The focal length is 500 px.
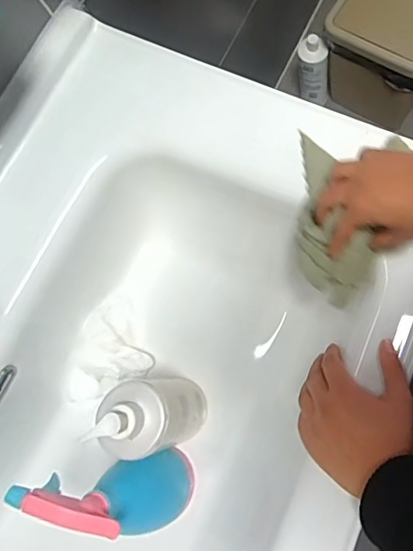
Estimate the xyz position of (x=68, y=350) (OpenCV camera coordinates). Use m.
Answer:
(-0.155, 0.084, 0.664)

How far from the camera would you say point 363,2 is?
1021mm

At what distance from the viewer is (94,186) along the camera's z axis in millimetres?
591

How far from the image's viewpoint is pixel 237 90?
0.549m

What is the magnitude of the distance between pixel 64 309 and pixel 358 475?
1.296ft

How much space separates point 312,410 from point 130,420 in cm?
16.6

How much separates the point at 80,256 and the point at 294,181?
27.5 centimetres

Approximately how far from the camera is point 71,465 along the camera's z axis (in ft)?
2.187

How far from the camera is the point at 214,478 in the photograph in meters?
0.678

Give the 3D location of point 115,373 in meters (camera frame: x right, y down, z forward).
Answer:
(-0.096, 0.109, 0.643)

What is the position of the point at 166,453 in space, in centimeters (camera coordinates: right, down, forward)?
(-3.3, 18.6, 58.6)

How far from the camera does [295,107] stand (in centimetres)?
52.6

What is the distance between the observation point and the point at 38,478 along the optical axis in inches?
26.19

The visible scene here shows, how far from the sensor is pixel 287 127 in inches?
20.84

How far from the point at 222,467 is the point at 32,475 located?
22.0 centimetres

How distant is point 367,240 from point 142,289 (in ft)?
1.037

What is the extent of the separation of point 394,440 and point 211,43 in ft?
3.972

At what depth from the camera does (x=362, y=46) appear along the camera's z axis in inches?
40.32
